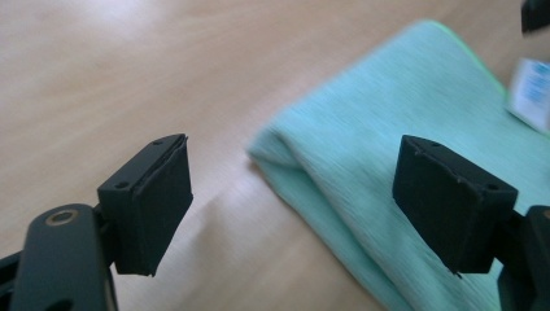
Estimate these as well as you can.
How far away from the viewer does point column 75, row 44 sit, in meters? -> 0.162
Estimate the distance between the camera and point column 404, row 183. I need it in meters. -> 0.097
Estimate the distance that separates point column 404, row 183 and point column 75, row 44. I need it in meters. -> 0.188
Is it the case that point column 304, row 34 is closer to the camera than point column 513, row 224? -> no
i need the depth for point column 217, row 18
I need it in meters. -> 0.177
